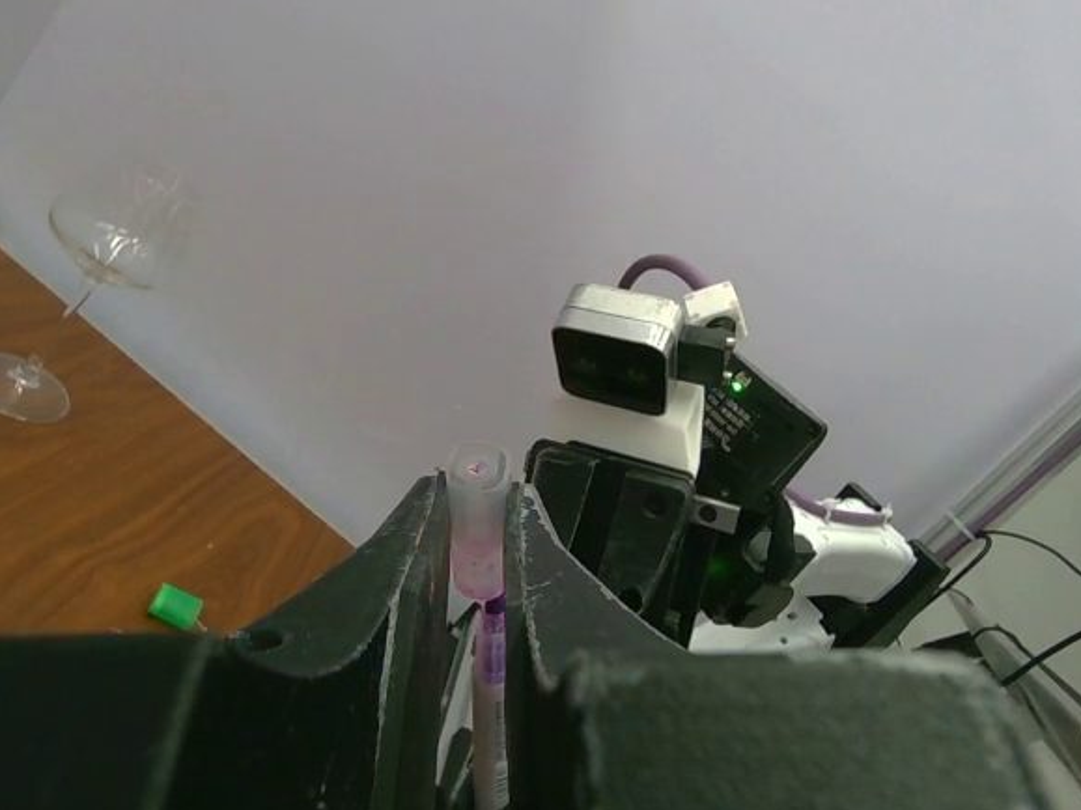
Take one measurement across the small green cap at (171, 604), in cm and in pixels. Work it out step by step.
Actual size: about 3.2 cm
Edges: (155, 597), (197, 617)
Size in pixels = sqrt((197 - 155)^2 + (617 - 597)^2) = 47 px
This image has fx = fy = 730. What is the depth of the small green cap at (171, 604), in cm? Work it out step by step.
Distance from the camera = focal length * actual size / size in pixels = 730 * 3.2 / 47 = 49.7 cm
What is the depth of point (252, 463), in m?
0.738
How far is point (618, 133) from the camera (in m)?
0.700
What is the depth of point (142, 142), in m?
0.757
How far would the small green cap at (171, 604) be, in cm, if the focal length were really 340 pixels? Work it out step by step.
Distance from the camera = focal length * actual size / size in pixels = 340 * 3.2 / 47 = 23.1 cm
